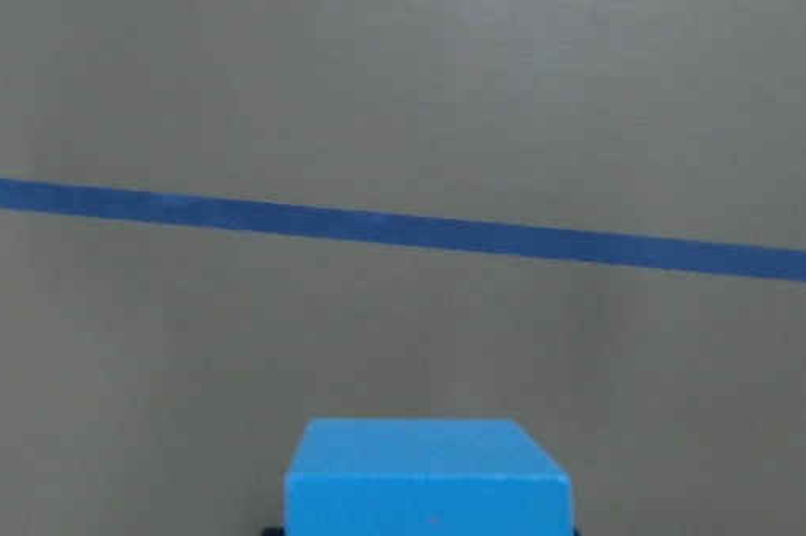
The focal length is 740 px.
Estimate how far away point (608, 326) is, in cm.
23.5
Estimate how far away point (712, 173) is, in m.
0.241
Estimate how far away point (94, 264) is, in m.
0.242
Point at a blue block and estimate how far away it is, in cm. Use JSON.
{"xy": [377, 484], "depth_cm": 13.1}
